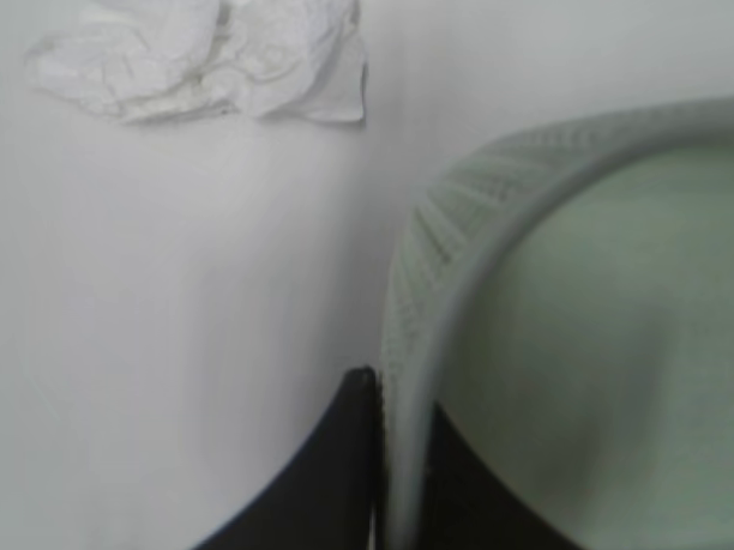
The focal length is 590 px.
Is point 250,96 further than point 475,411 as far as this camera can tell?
Yes

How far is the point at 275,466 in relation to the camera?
9.36 inches

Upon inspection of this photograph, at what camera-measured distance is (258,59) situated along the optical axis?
17.8cm

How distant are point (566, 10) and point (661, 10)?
0.033 metres

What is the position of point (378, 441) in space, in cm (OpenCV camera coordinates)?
(0.2, 2.9, 10.4)

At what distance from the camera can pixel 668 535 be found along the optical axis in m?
0.177

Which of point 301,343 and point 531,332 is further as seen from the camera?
point 301,343

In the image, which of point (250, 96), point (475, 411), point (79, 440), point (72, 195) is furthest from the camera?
point (79, 440)

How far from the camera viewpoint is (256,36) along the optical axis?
0.582ft

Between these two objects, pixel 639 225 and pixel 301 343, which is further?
pixel 301 343

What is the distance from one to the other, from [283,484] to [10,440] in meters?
0.195

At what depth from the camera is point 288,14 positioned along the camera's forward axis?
0.173 m

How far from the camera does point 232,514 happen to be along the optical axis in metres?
0.243

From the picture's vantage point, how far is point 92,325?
0.710 ft

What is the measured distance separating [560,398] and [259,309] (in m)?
0.110

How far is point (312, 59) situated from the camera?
0.170m

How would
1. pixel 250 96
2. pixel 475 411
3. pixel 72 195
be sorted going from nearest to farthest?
pixel 475 411 → pixel 250 96 → pixel 72 195

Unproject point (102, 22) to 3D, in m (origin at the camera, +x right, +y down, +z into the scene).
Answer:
(-0.078, -0.075, 0.174)

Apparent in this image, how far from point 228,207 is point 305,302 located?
0.044 metres

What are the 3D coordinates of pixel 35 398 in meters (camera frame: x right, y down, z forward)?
(-0.123, 0.046, 0.222)

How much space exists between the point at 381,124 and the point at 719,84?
0.120 meters

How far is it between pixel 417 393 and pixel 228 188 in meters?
0.126

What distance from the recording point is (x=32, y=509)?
0.770 feet
